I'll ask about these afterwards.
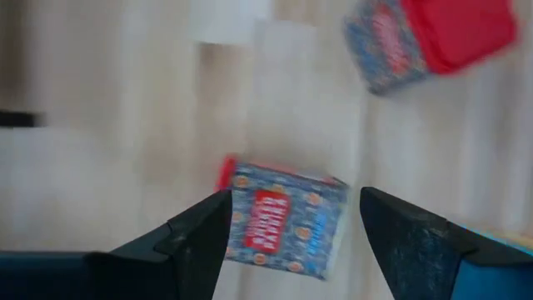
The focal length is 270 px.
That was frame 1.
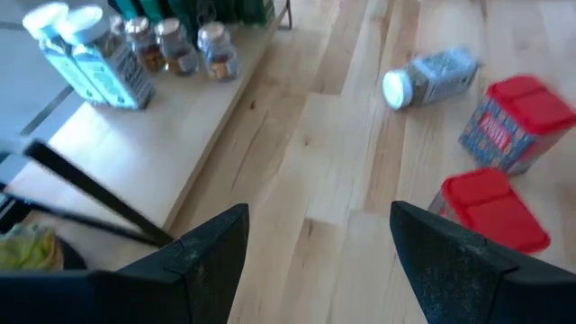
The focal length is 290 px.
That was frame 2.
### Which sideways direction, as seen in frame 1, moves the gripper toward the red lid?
right

